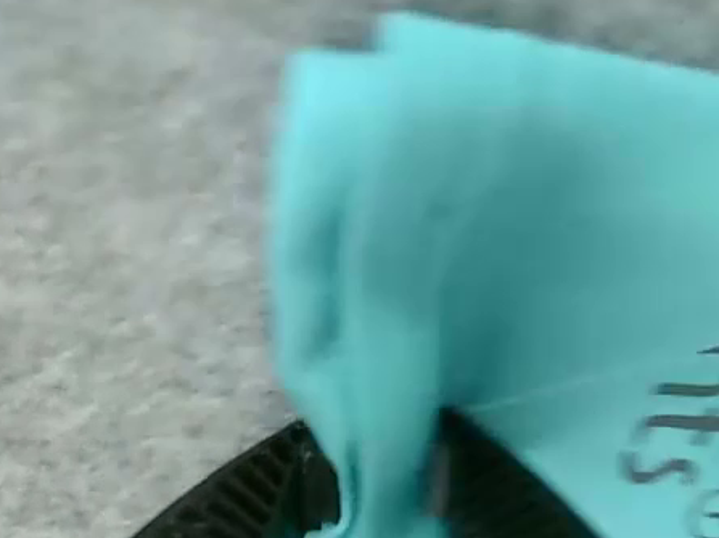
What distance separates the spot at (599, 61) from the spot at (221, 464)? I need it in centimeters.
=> 7.3 centimetres
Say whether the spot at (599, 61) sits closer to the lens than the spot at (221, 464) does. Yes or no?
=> yes
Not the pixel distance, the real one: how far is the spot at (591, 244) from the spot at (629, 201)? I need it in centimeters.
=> 0.7 centimetres
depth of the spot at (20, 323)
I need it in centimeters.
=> 8.9 centimetres
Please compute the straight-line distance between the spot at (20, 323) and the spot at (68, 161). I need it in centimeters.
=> 2.4 centimetres
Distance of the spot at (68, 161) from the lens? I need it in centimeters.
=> 7.7 centimetres
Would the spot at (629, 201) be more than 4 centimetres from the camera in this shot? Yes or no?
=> yes
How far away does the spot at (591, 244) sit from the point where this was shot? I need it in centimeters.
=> 8.4 centimetres
